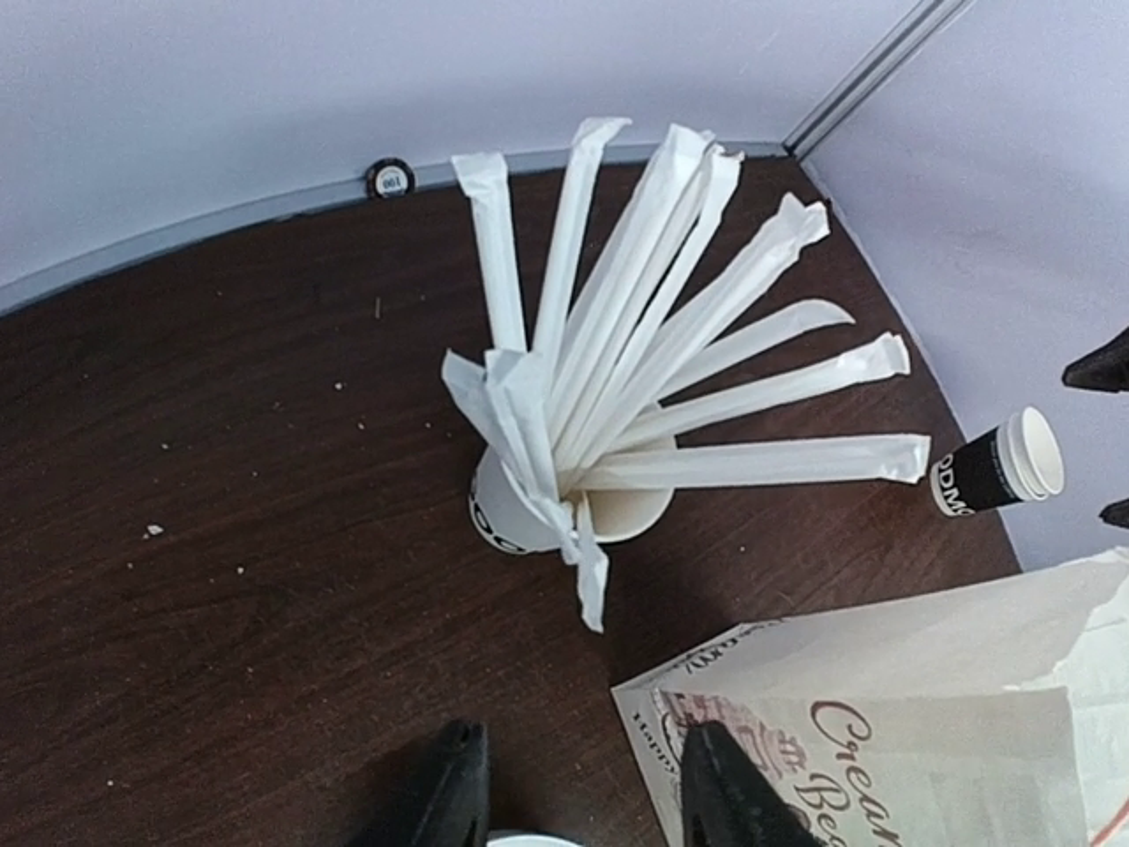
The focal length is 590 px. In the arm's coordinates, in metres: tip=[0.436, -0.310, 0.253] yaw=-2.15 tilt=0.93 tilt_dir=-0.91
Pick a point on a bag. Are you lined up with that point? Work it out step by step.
Bag: at (777, 727)
Going straight down, the gripper lands at: (411, 708)
Error right in the image: about 0.126 m
Error up in the image: about -0.006 m
Image right, in the arm's axes = (cos(yaw), sin(yaw)) = (cos(-2.15), sin(-2.15)) = (-0.547, -0.837)
Image up, in the arm's axes = (-sin(yaw), cos(yaw)) = (0.837, -0.547)
Move = error right * image right + error up * image up = 0.126 * (-0.547, -0.837) + (-0.006) * (0.837, -0.547) = (-0.074, -0.102) m
New position = tip + move = (0.436, -0.310) + (-0.074, -0.102) = (0.362, -0.412) m
Distance to move = sqrt((-0.074)^2 + (-0.102)^2) = 0.126 m
Lined up (within 0.02 m)? 0.126 >= 0.02, so no
